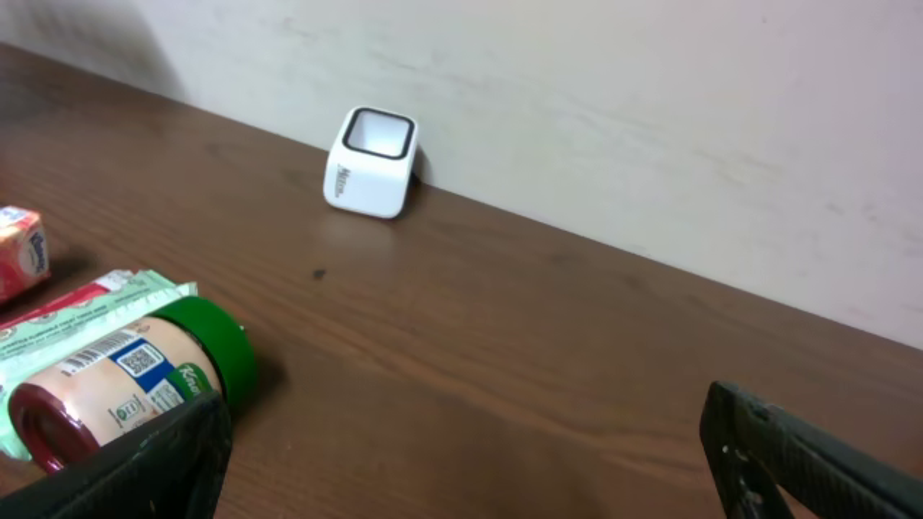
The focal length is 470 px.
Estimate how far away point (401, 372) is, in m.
0.328
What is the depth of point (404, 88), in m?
0.567
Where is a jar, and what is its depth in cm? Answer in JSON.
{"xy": [178, 355], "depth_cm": 22.1}
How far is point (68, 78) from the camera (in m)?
0.628
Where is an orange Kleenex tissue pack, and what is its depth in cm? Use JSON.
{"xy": [23, 244], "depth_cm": 29.0}
